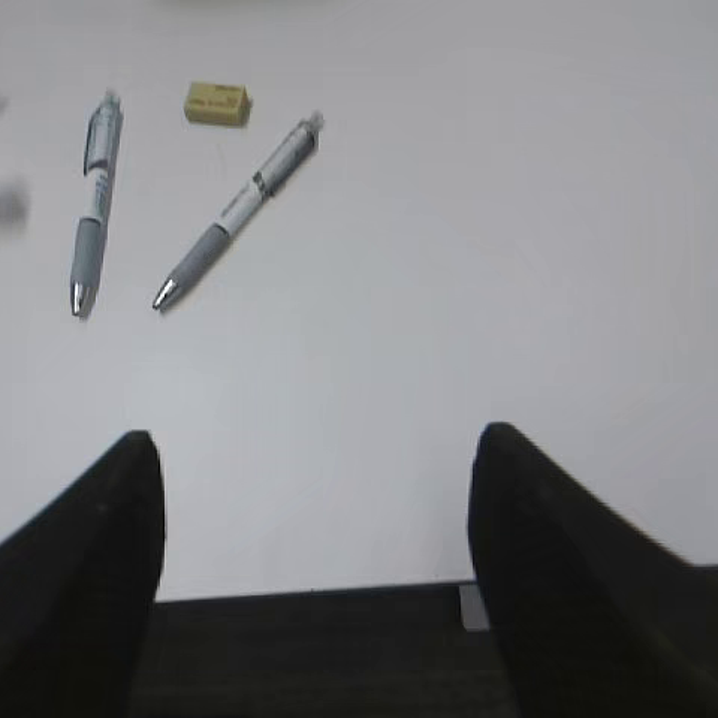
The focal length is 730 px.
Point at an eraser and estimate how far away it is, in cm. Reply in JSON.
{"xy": [211, 103], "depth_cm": 41.3}
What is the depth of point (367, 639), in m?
0.965
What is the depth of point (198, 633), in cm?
97.9
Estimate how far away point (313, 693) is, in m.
0.942
